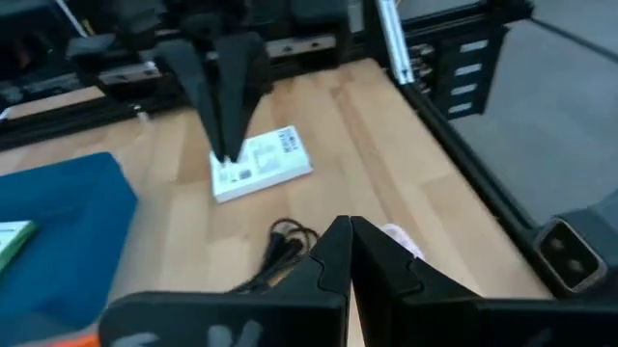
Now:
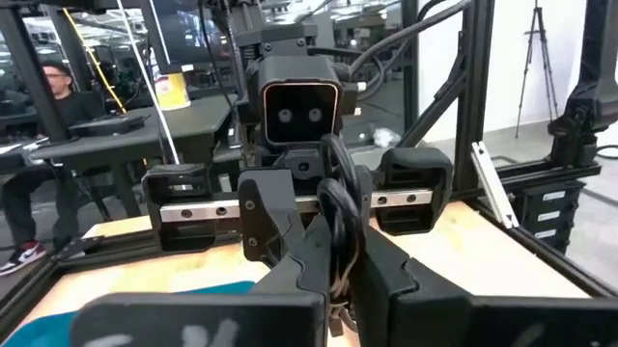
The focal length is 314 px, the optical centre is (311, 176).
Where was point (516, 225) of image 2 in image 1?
[410, 80]
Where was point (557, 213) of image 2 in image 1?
[477, 66]
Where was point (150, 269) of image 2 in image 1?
[56, 146]
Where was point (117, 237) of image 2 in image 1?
[21, 119]
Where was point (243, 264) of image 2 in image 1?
[140, 136]
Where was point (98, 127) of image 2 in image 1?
out of view
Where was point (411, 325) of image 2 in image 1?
on the gripper
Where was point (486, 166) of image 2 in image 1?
[389, 14]
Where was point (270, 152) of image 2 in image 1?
moved
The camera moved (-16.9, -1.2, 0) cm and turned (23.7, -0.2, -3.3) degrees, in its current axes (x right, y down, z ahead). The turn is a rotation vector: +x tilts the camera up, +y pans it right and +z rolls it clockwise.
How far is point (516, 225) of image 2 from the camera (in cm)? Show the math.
Same point in image 1: (410, 80)
Lens distortion: small
With the camera's turn undone = (410, 80) rotated by (-23.7, 0.2, 3.3) degrees = (409, 218)
Disparity in x = 409 - 516 = -107 px
Pixels from centre = 409 - 311 = 98 px
Depth = (focal length · move right - pixels from centre · move ahead) / disparity = (314 · (-16.9) - 98 · 0) / (-107) = (-5306.6 - 0) / (-107) = -5306.6 / (-107) = 49.6 cm
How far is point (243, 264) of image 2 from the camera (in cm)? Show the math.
Same point in image 1: (140, 136)
Lens distortion: small
With the camera's turn undone = (140, 136) rotated by (-23.7, 0.2, 3.3) degrees = (136, 258)
Disparity in x = 136 - 243 = -107 px
Pixels from centre = 136 - 311 = -175 px
Depth = (focal length · move right - pixels from centre · move ahead) / disparity = (314 · (-16.9) - (-175) · 0) / (-107) = (-5306.6 - 0) / (-107) = -5306.6 / (-107) = 49.6 cm
